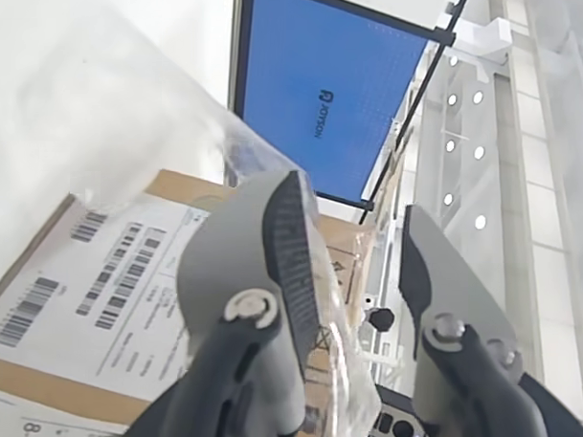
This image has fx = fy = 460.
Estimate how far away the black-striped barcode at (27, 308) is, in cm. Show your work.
True span ≈ 3.1 cm
Edges: (3, 344), (48, 279)
Span in pixels = sqrt((48 - 3)^2 + (344 - 279)^2) = 79 px
Distance from the camera = focal length * true span / span in pixels = 460 * 3.1 / 79 = 18.1 cm
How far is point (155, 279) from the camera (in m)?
0.212
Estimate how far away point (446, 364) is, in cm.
8.3
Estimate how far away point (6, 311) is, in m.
0.186
